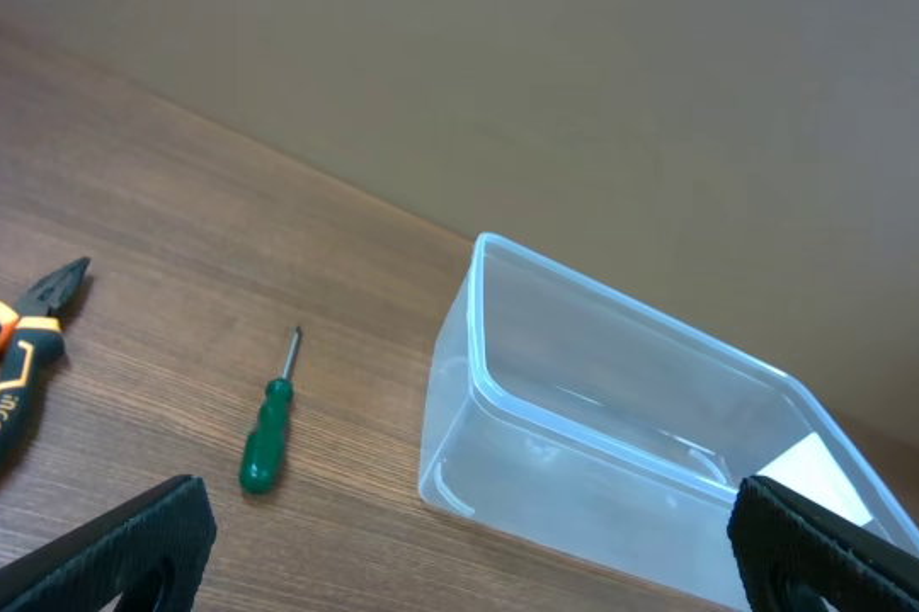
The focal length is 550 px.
Is the gap between the fingertips and the pliers smaller than 0.1 m? Answer: No
Sideways, where's the screwdriver compared to the fingertips, in m? Answer: Left 0.104 m
In the left-right direction, how far is the container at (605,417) from the fingers, in m? Answer: Right 0.103 m
remaining end effector advance to the container, in m? Answer: 0.292 m
